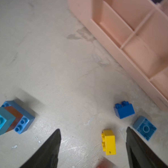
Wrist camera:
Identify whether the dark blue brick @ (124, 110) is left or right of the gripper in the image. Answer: Right, no doubt.
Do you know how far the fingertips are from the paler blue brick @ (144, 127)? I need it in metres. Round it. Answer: 0.16 m in a straight line.
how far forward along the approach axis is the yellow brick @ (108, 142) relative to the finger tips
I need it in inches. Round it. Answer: Roughly 2 in ahead of the tips.
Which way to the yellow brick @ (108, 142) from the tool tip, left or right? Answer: From what I can see, right.
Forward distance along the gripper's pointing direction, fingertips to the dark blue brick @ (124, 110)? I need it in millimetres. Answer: 83 mm from the fingertips.
